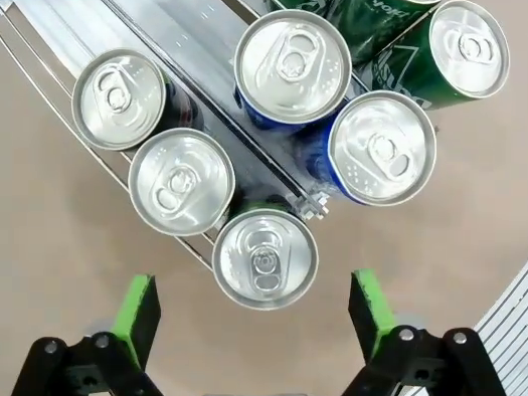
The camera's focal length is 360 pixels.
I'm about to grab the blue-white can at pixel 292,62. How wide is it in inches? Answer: 2.1 inches
